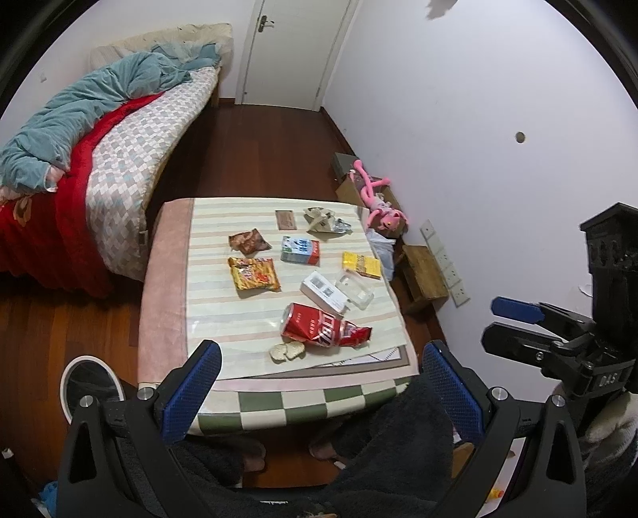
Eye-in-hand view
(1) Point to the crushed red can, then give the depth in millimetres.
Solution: x=315, y=328, 446 mm
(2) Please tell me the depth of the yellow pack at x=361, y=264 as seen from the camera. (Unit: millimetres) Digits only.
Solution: 612
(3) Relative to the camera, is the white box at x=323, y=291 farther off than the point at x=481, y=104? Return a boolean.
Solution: False
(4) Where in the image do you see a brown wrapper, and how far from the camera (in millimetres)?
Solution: x=247, y=241, 537 mm
